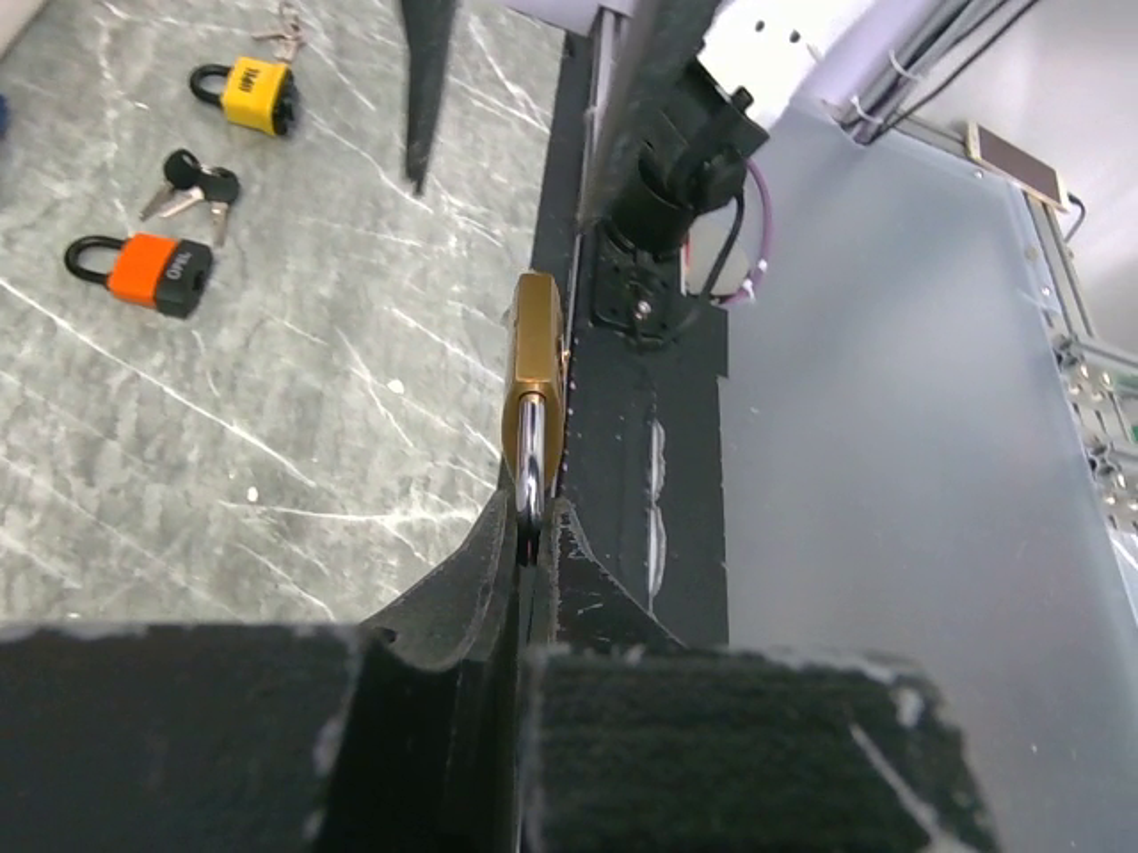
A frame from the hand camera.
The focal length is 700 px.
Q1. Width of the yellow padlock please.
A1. 4.7 cm

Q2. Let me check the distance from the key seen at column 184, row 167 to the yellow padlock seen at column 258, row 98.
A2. 7.3 cm

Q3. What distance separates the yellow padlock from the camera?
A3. 46.6 cm

